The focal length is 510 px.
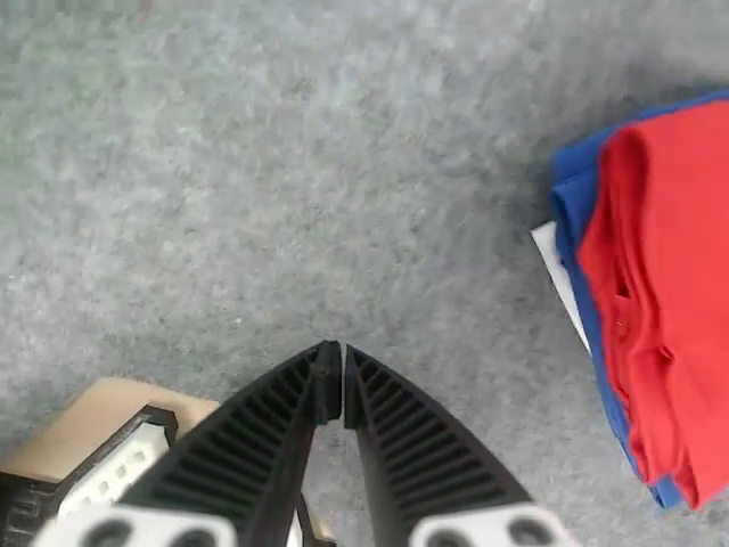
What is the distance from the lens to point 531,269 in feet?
0.777

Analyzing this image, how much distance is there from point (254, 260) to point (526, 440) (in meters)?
0.160

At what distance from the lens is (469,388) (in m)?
0.247

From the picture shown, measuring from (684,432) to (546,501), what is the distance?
0.098 metres

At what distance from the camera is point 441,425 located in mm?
100

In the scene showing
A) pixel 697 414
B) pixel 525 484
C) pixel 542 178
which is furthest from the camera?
pixel 525 484

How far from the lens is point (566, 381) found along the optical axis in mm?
253

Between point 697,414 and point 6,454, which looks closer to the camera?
point 697,414

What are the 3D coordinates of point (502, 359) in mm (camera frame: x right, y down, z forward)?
(61, 41, 246)

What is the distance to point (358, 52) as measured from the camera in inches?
8.16

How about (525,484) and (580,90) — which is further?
(525,484)

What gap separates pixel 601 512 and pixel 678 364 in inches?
4.96

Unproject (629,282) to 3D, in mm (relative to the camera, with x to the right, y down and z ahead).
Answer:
(92, 3, 187)

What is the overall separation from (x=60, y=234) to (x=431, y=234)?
0.156 m

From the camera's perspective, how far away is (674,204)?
0.578ft

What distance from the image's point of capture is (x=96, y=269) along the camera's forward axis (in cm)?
21.8

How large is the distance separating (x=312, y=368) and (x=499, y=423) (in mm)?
159

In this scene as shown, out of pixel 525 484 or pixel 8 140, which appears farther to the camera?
pixel 525 484

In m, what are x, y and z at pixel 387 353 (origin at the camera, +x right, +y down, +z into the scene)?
(0.006, 0.037, 0.240)

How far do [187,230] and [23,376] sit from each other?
9.9cm

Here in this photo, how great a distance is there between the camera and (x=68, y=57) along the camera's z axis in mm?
198

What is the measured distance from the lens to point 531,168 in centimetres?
22.5

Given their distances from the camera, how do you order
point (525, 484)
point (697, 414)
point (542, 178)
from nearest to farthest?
point (697, 414)
point (542, 178)
point (525, 484)
